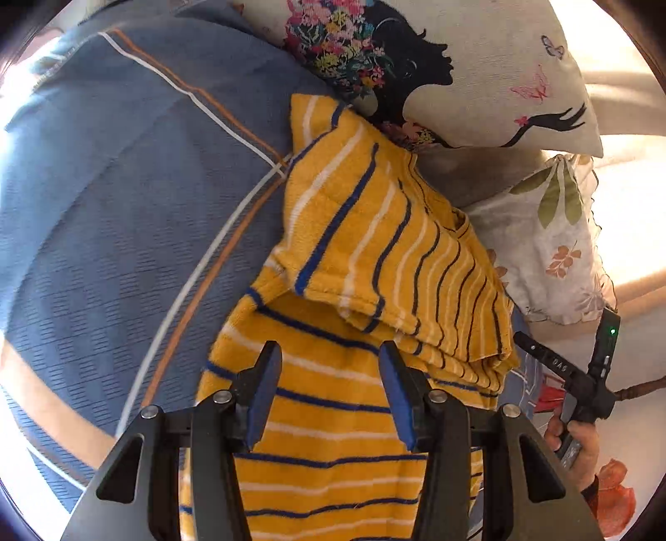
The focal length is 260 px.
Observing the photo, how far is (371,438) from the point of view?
0.507ft

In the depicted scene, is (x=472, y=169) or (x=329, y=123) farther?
(x=472, y=169)

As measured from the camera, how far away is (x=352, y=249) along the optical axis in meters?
0.149

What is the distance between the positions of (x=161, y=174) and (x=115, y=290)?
0.068 m

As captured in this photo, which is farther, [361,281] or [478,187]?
[478,187]

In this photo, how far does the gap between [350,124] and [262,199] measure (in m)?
0.089

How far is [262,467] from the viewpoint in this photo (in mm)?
109

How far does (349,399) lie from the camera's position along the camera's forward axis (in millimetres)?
149

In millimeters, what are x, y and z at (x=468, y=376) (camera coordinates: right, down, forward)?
(136, 97, 217)

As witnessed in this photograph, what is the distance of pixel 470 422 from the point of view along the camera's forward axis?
6.4 centimetres

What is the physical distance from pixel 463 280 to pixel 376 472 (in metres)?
0.191

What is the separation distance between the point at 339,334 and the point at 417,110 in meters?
0.221

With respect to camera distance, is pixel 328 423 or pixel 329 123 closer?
pixel 328 423

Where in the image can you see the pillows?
(491,63)

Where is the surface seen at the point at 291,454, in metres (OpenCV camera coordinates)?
(-0.023, 0.099, 0.120)

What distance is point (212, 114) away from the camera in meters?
0.134

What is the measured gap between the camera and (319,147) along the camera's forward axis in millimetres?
148

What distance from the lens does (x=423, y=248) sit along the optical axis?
190mm
